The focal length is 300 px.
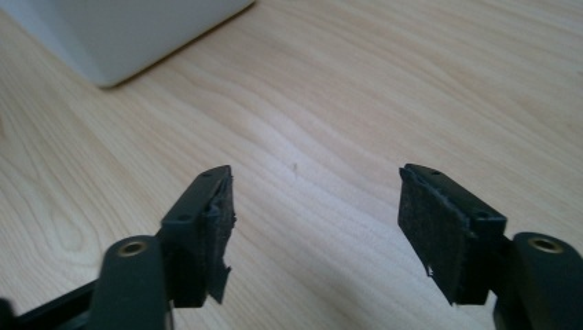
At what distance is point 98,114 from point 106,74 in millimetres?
26

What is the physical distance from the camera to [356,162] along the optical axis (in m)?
0.175

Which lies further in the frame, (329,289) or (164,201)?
(164,201)

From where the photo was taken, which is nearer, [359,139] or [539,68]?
[359,139]

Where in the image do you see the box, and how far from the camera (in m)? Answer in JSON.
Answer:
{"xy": [129, 35], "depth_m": 0.189}

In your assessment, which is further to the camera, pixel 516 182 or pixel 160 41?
pixel 160 41

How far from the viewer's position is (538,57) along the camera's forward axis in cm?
22.4

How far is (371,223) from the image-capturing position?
15.6 cm

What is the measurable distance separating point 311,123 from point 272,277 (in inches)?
3.80

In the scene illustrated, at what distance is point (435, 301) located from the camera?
0.446 ft

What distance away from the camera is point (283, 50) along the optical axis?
0.230 meters

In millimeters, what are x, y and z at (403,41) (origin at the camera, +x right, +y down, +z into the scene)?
(89, -97, 235)

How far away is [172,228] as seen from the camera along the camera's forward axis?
0.066 metres

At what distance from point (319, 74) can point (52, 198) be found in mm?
180

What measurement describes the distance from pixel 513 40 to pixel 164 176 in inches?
10.91

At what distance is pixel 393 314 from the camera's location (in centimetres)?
13.3

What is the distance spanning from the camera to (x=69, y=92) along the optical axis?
206mm

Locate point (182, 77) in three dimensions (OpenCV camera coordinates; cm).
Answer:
(-7.8, -6.2, 21.3)
